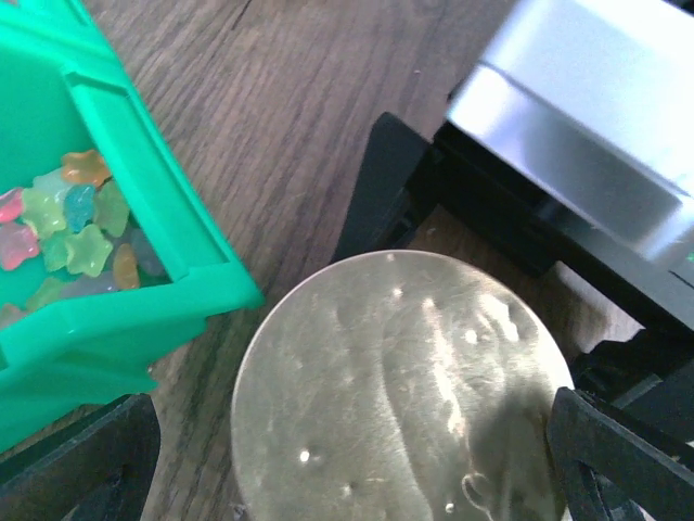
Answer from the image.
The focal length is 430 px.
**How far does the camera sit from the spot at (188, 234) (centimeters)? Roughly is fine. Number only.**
14

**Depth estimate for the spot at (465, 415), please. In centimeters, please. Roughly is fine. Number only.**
10

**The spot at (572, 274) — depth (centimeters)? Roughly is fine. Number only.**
18

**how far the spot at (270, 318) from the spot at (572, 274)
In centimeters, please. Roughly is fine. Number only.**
14

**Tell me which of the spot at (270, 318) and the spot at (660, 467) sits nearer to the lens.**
spot at (660, 467)

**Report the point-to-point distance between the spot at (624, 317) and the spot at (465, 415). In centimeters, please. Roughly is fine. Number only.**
12

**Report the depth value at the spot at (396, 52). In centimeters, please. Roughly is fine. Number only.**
22

